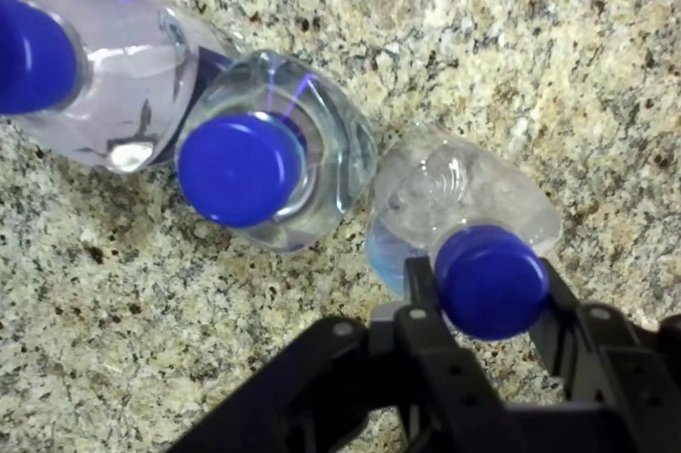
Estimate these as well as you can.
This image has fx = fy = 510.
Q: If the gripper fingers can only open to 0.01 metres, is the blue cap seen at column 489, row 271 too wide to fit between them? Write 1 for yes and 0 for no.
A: 1
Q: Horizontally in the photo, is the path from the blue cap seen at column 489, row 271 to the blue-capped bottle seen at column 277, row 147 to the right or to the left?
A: left
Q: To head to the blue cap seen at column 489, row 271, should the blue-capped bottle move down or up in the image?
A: down
